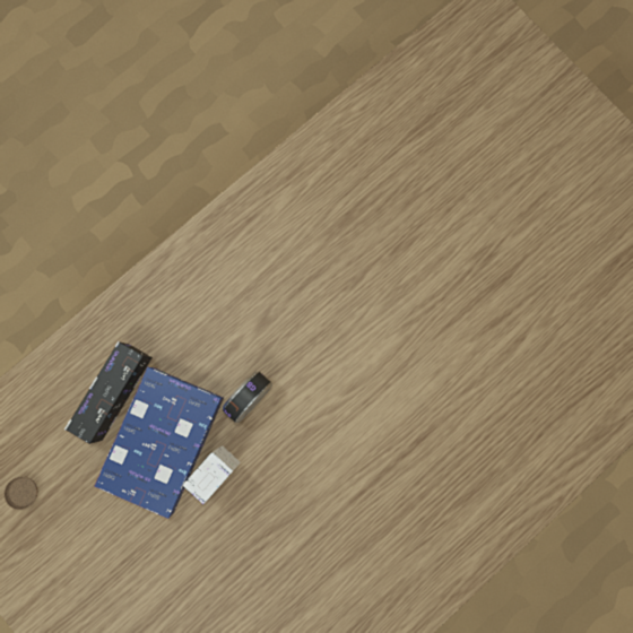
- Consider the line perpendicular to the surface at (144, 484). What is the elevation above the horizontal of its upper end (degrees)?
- 90°.
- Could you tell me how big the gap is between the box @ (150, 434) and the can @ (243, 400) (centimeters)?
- 1.0 centimeters.
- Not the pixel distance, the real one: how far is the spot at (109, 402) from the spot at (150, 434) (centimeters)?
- 8.1 centimeters.
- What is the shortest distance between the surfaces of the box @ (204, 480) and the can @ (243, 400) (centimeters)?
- 4.7 centimeters.
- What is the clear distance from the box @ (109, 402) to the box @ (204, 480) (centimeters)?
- 16.1 centimeters.
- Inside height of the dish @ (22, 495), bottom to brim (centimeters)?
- 0.8 centimeters.
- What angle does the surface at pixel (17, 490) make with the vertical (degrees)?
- 89°.
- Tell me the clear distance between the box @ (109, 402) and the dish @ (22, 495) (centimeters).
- 10.8 centimeters.
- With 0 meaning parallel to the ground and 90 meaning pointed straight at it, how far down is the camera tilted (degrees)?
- 83°.
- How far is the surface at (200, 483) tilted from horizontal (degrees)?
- 0°.
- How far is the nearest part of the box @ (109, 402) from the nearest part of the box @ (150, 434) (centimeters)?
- 1.0 centimeters.
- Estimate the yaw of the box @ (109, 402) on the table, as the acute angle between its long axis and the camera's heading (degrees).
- 26°.
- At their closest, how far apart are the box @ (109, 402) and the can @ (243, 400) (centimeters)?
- 14.8 centimeters.
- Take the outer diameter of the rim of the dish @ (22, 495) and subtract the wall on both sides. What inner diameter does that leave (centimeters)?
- 5.0 centimeters.
